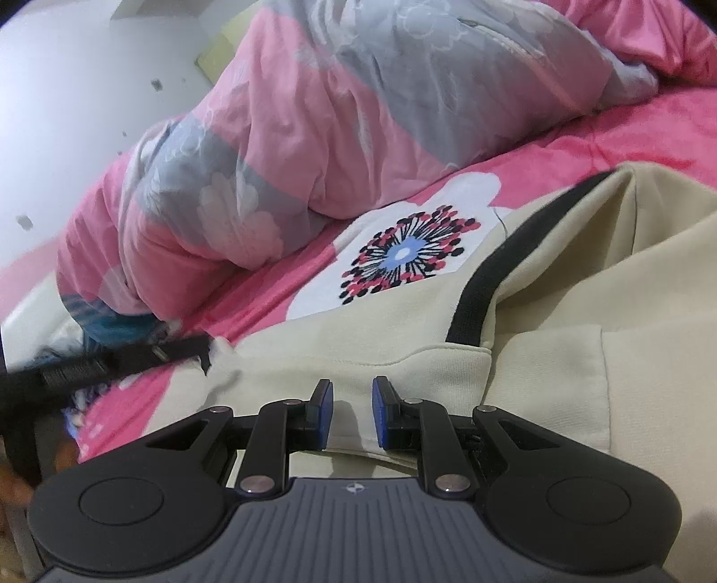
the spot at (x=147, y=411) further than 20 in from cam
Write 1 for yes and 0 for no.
0
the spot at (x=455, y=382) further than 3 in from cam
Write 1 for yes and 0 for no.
1
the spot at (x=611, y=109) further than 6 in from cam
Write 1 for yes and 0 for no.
1
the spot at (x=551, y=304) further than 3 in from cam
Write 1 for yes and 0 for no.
1
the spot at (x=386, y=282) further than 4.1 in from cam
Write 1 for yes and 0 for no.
1
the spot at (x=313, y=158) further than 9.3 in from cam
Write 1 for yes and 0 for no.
1
